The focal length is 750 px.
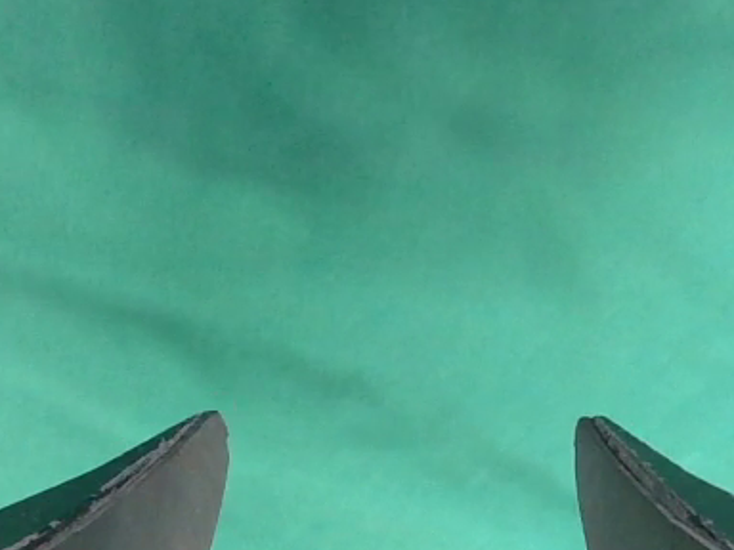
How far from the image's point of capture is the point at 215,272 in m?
0.197

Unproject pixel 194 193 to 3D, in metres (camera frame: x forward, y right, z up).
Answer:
(0.181, -0.040, 0.019)

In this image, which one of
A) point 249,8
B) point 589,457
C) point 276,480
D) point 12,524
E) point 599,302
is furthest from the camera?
point 276,480

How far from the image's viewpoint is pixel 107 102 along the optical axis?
0.166 m

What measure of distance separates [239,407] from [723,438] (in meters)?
0.165

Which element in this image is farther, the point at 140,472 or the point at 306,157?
the point at 306,157

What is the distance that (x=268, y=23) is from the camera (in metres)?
0.155

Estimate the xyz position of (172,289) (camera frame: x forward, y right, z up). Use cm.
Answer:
(20.1, -5.0, -0.4)

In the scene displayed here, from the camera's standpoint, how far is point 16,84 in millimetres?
163

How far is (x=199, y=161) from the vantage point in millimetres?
176

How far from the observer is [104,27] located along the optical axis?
0.510 ft

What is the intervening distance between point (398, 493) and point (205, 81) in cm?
16.4

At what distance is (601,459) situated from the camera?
0.124 m

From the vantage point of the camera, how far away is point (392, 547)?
29.2cm

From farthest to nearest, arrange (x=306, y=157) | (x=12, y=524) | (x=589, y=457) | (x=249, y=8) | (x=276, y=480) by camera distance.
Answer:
(x=276, y=480), (x=306, y=157), (x=249, y=8), (x=589, y=457), (x=12, y=524)

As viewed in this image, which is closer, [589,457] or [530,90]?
[589,457]

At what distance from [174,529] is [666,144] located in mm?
134

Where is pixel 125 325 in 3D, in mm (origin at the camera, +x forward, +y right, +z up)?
(210, -65, -14)

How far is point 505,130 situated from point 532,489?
0.494ft

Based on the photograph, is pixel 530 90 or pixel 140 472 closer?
pixel 140 472

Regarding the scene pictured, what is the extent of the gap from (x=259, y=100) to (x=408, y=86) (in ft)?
0.104

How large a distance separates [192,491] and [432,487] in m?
0.154

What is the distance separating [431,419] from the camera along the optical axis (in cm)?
23.9
